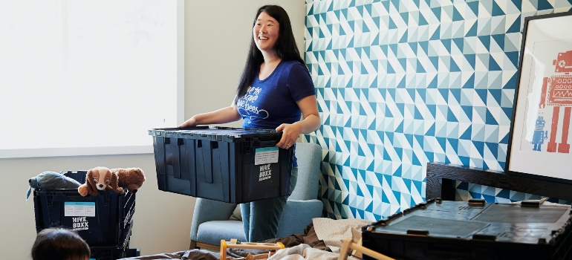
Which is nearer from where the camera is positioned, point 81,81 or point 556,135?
point 556,135

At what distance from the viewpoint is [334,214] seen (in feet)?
13.6

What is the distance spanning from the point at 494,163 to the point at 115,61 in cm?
257

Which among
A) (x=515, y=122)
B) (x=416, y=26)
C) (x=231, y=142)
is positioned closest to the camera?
(x=231, y=142)

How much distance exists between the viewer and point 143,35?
159 inches

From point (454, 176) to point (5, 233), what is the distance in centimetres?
273

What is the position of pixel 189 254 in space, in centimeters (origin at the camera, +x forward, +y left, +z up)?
(232, 39, -51)

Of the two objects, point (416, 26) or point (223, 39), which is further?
point (223, 39)

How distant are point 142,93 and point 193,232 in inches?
42.2

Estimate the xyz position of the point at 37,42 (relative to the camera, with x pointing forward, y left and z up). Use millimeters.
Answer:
(3688, 1609, 565)

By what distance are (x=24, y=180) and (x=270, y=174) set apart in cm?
198

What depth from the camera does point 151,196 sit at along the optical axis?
3.99m

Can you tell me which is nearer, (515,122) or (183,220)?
(515,122)

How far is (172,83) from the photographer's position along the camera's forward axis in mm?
4059

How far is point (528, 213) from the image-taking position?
1.54 meters

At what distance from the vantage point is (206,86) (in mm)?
4148

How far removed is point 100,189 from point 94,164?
141cm

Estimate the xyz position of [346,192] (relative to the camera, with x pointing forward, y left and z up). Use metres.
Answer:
(4.00, -0.43, -0.44)

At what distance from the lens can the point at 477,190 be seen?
3.01 meters

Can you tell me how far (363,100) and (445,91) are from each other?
721mm

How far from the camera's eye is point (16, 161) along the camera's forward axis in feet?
11.6

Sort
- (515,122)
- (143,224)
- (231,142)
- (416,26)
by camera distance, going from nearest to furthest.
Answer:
1. (231,142)
2. (515,122)
3. (416,26)
4. (143,224)

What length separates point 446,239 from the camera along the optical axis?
131 centimetres
